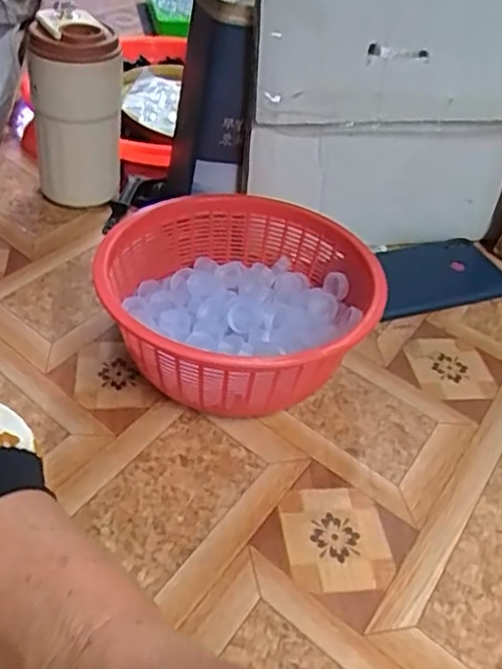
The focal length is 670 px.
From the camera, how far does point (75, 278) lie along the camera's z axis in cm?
53.3

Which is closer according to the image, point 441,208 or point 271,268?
point 271,268

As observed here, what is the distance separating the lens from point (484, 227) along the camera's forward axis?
2.005 ft

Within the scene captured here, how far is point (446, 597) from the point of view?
1.172ft

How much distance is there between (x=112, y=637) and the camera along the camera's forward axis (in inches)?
8.81

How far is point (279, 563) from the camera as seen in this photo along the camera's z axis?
0.362 m

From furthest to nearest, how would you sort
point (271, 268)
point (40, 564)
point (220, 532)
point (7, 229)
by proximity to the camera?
point (7, 229), point (271, 268), point (220, 532), point (40, 564)

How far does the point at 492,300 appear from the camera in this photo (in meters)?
0.555

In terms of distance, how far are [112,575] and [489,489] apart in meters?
0.253

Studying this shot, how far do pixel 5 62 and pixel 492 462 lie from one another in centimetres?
203.9

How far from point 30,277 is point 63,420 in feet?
0.503

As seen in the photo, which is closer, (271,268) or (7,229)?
(271,268)

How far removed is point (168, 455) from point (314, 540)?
101 millimetres

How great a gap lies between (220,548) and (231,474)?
0.050 metres

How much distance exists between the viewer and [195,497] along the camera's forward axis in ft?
1.279

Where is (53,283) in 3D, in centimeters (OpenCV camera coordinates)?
(-15.7, -4.1, 52.6)

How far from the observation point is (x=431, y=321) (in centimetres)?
53.0

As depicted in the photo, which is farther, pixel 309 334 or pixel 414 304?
pixel 414 304

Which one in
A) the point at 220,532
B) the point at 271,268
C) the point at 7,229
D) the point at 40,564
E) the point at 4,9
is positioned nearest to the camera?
the point at 40,564

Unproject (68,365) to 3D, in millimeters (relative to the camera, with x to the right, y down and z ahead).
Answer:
(-126, 21, 461)

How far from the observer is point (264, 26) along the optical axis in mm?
486

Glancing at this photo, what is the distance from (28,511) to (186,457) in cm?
14.6

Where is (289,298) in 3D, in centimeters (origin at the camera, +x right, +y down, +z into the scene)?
(2.7, -2.5, 46.6)
